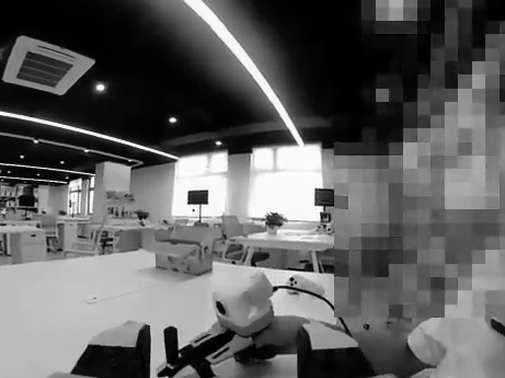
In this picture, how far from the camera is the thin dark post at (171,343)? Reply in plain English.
Maybe 0.7 feet.
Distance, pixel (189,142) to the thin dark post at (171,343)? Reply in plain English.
Close to 17.7 feet.
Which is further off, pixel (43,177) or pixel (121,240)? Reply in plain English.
Looks like pixel (43,177).
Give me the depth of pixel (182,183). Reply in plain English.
Estimated at 19.0 feet.
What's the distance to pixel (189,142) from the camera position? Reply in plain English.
Somewhere near 17.3 feet.
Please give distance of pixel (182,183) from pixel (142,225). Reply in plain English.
Around 6.9 feet.
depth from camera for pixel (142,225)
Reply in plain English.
Roughly 12.7 feet from the viewpoint.
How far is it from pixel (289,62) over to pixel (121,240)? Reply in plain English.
I'd say 13.5 feet.
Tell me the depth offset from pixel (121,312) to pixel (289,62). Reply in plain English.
Approximately 7.2 feet.
